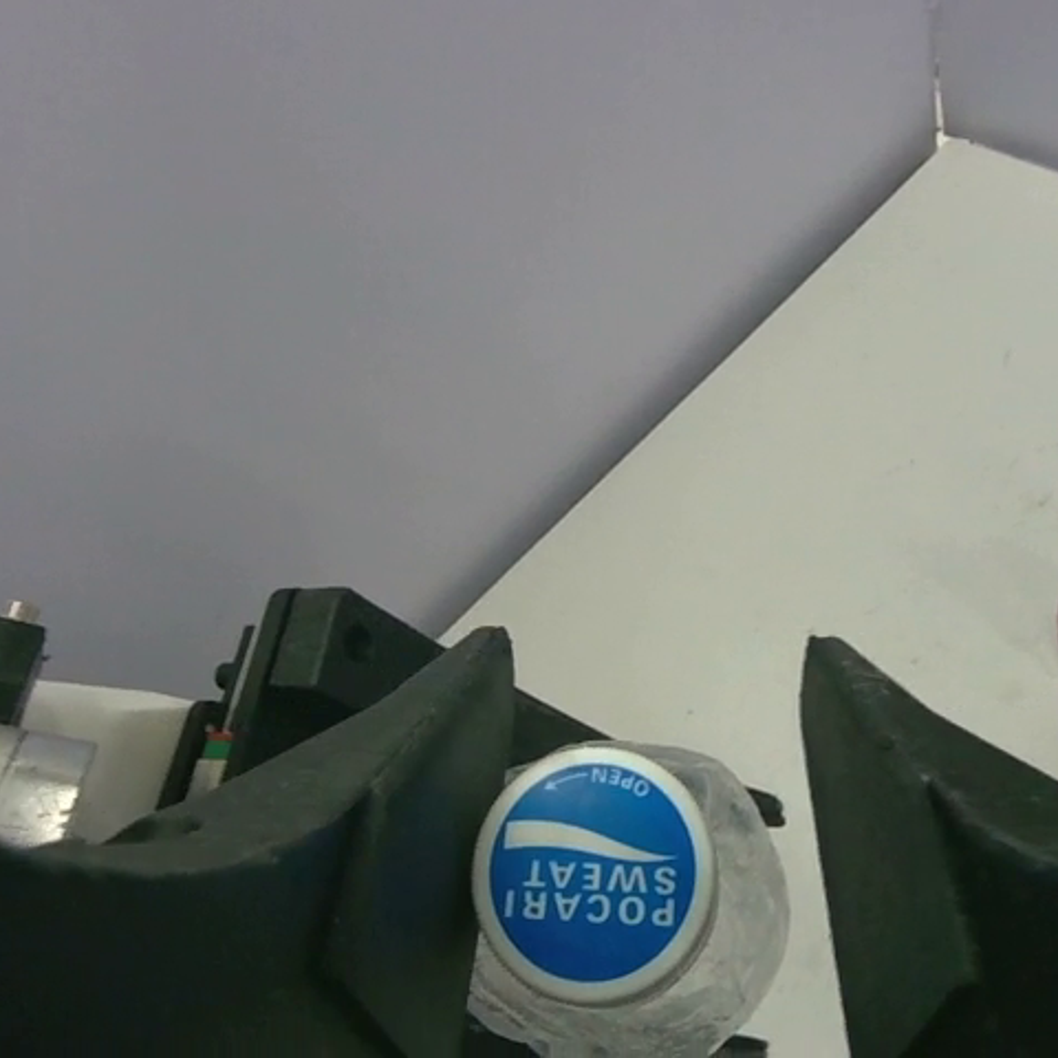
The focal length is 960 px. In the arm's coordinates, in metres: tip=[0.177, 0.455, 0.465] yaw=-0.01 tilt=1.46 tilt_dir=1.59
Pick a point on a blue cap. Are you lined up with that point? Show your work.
Blue cap: at (596, 876)
Where the gripper would land if it went straight down: (912, 1008)
Error right in the picture ≈ -0.001 m
Error up in the picture ≈ -0.040 m (measured in the arm's xy plane; from this camera angle, the point appears above the landing spot)
Picture right, in the arm's axes = (cos(yaw), sin(yaw)) = (cos(-0.01), sin(-0.01)) = (1.000, -0.010)
Picture up, in the arm's axes = (-sin(yaw), cos(yaw)) = (0.010, 1.000)
Move = error right × picture right + error up × picture up = -0.001 × (1.000, -0.010) + (-0.040) × (0.010, 1.000) = (-0.001, -0.040) m
New position = tip + move = (0.177, 0.455) + (-0.001, -0.040) = (0.176, 0.415) m
Length of the move = √((-0.001)² + (-0.040)²) = 0.040 m
Lined up (within 0.02 m)? 0.040 ≥ 0.02, so no
